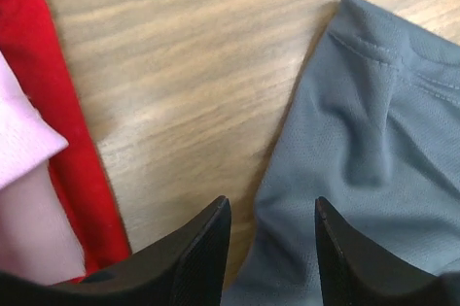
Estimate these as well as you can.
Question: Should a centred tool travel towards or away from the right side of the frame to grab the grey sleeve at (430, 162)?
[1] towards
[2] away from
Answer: [1]

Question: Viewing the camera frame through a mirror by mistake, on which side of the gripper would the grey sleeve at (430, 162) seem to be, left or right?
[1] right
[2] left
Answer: [2]

